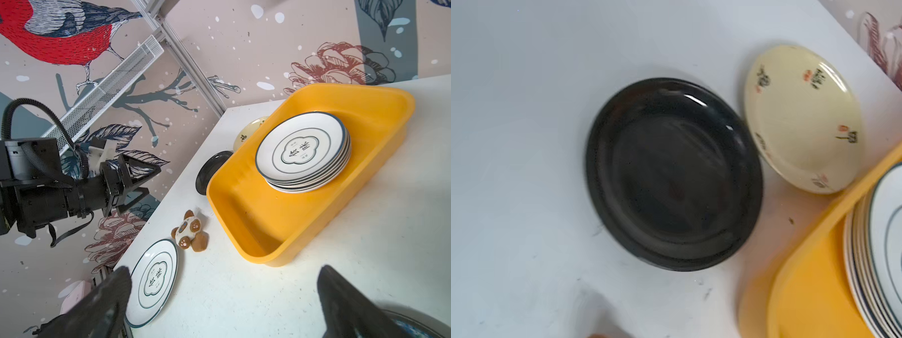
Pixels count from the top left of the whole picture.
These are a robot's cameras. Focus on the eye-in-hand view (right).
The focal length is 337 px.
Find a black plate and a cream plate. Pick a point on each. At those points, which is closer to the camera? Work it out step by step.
Black plate: pixel (672, 174), depth ~ 28.0 cm
Cream plate: pixel (802, 117), depth ~ 35.6 cm
Compare the depths: 28.0 < 35.6
Answer: black plate
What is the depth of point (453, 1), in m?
0.247
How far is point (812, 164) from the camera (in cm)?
34.4
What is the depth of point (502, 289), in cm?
21.7
